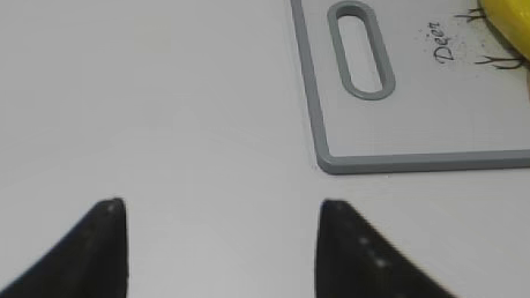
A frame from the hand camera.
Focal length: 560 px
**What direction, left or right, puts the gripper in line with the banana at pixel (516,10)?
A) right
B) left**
A)

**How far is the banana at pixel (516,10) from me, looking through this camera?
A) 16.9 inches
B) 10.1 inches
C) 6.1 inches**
A)

